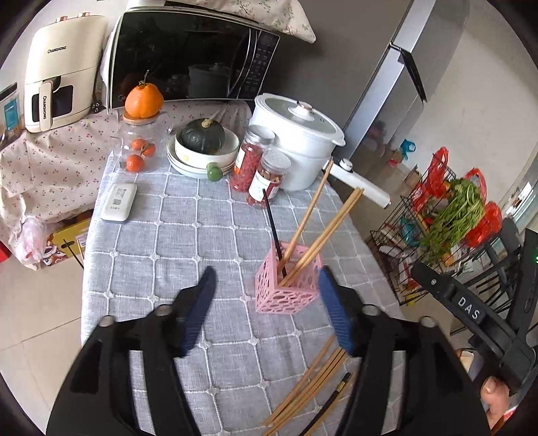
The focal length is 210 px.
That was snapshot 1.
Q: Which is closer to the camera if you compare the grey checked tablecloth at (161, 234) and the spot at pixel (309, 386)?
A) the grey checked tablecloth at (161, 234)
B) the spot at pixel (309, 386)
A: B)
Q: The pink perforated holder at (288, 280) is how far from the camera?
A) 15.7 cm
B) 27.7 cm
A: B)
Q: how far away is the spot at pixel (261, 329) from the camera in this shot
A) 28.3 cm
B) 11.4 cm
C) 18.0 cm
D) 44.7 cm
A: A)
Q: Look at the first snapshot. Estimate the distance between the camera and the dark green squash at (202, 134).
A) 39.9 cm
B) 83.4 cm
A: A)
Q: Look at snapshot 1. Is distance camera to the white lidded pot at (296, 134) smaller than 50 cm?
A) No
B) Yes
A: B)
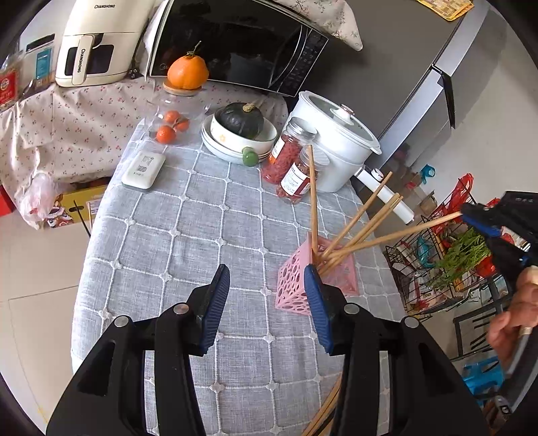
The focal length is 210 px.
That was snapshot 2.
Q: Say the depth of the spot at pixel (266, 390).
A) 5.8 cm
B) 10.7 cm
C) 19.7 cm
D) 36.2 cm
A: C)
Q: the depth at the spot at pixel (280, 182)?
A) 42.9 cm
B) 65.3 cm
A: A)
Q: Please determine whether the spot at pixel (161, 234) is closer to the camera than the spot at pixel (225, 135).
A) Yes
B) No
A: A)
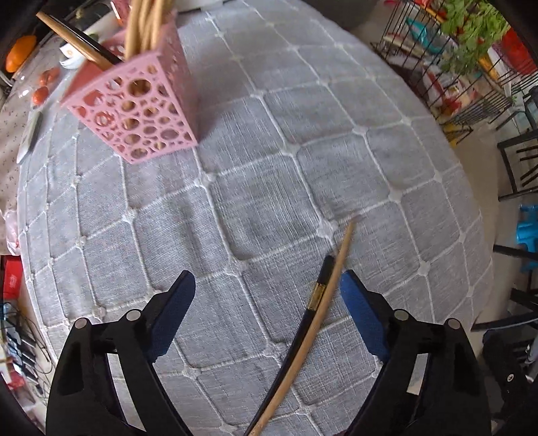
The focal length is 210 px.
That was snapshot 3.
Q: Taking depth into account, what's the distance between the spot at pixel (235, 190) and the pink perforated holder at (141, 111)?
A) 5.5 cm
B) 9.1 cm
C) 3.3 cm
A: B)
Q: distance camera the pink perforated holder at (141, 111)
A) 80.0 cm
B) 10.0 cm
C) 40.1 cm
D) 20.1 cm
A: B)
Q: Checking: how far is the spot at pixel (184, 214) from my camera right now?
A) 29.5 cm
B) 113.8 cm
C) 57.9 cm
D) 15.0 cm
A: D)
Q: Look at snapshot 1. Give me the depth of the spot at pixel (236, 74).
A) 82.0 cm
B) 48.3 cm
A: B)
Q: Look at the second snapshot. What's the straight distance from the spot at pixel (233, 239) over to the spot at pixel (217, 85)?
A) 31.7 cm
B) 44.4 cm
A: B)
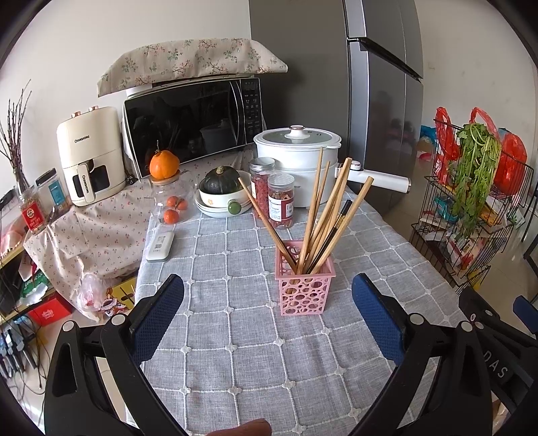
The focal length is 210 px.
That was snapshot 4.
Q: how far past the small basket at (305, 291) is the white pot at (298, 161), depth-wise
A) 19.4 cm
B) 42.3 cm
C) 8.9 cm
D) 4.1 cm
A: A)
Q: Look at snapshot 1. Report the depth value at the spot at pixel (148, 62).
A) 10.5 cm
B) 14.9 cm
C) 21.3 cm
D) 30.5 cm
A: D)
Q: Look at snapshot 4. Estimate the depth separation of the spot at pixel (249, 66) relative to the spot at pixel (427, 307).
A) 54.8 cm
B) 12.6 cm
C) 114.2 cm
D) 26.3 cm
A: D)
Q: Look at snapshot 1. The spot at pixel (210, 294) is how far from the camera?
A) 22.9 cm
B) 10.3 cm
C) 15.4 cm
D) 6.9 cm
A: B)
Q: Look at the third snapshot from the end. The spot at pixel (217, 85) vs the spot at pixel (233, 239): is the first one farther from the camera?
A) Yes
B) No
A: A)
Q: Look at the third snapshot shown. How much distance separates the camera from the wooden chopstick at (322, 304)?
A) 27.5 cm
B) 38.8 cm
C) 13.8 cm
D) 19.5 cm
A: C)
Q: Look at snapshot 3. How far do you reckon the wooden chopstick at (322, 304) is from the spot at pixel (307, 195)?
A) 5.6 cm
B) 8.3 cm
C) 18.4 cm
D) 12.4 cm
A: B)
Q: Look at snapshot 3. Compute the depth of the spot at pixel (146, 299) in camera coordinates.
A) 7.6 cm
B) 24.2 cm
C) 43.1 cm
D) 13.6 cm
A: D)
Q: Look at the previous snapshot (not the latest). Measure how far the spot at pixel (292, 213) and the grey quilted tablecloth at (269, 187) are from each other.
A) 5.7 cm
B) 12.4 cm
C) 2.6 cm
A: C)
